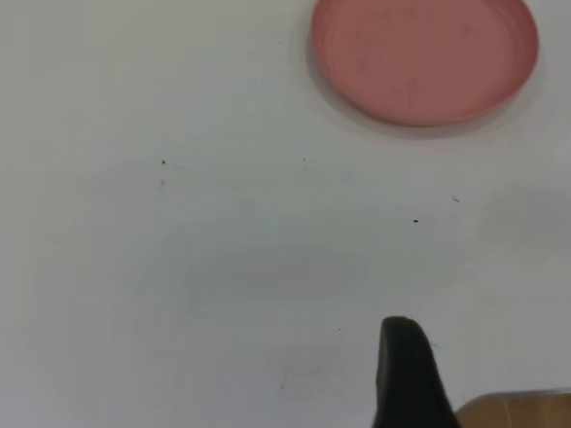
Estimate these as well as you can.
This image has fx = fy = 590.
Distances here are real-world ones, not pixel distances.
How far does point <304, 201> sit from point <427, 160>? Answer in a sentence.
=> Point <304, 201> lies at a distance from point <427, 160> of about 11cm.
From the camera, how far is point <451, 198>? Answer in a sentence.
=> Along the camera's viewing axis, point <451, 198> is 47cm out.
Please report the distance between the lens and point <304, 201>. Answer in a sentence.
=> Looking through the camera, point <304, 201> is about 47cm away.
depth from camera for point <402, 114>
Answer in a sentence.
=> Point <402, 114> appears at a camera distance of 51cm.
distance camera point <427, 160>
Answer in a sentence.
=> The distance from the camera to point <427, 160> is 49cm.
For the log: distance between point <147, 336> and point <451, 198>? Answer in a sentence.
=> distance from point <147, 336> to point <451, 198> is roughly 26cm
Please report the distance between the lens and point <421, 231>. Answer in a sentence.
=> The camera sees point <421, 231> at a depth of 46cm.
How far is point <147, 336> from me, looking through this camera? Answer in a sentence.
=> Point <147, 336> appears at a camera distance of 43cm.
